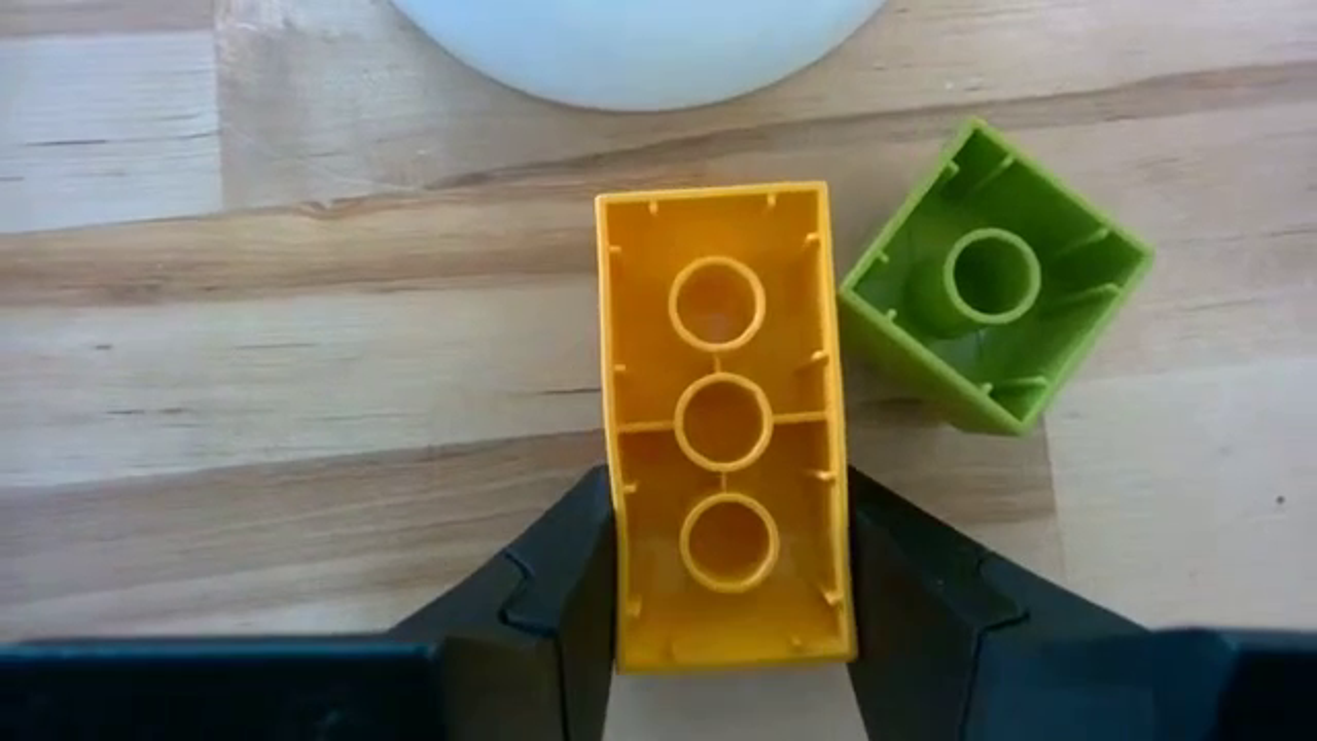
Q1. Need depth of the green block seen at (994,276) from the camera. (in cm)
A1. It's about 9.5 cm away.

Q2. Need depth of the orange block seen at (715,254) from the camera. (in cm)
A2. It's about 9.5 cm away.

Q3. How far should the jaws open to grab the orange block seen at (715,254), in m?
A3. Approximately 0.031 m.

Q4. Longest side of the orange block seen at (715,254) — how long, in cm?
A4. 6.3 cm or so.

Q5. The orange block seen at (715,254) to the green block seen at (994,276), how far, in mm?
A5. Roughly 40 mm in a straight line.

